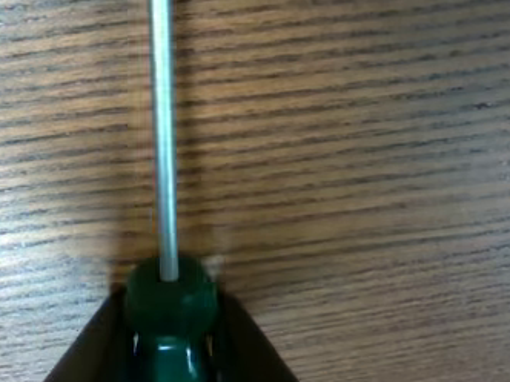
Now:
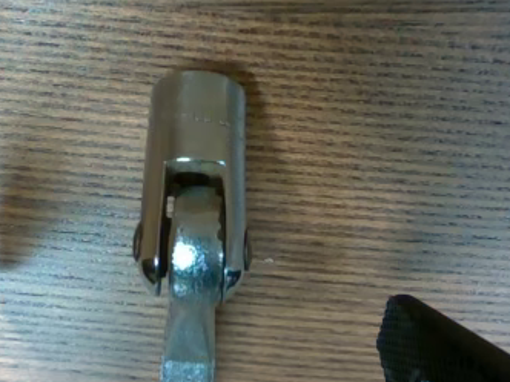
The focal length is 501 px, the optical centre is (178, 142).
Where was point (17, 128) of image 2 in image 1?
out of view
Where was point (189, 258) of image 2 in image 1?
moved
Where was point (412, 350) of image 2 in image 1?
on the gripper
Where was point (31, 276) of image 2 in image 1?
out of view
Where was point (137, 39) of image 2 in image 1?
out of view
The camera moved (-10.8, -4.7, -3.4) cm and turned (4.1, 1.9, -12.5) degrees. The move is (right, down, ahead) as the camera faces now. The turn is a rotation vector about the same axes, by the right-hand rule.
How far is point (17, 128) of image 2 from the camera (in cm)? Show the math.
Match in image 1: out of view, so can't triangulate
Depth ≈ 9.7 cm
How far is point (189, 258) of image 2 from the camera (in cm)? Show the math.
Match in image 1: it moved, so can't triangulate
Depth ≈ 6.8 cm
